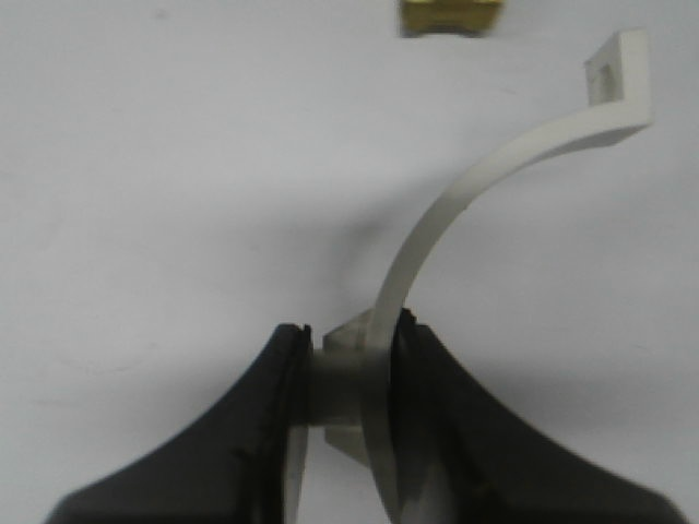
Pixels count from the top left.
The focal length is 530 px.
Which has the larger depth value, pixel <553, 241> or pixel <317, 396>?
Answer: pixel <553, 241>
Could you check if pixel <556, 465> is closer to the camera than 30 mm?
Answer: no
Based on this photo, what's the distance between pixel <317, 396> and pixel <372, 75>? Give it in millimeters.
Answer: 130 mm
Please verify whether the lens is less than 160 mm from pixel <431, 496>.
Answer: yes
